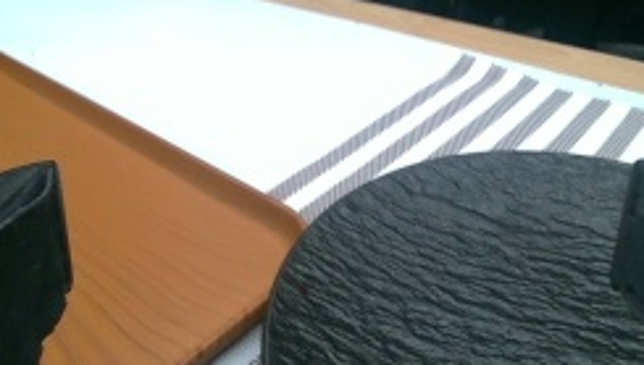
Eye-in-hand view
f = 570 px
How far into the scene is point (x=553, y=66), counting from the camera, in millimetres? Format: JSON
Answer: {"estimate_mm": 410}
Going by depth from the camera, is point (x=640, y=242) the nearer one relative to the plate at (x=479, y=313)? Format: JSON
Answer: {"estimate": true}
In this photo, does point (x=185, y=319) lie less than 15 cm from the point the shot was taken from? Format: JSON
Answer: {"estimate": false}
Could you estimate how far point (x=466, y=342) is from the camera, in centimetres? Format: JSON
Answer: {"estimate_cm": 20.4}
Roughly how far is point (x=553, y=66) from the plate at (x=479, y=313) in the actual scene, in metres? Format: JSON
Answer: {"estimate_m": 0.258}
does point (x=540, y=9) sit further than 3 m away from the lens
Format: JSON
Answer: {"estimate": false}
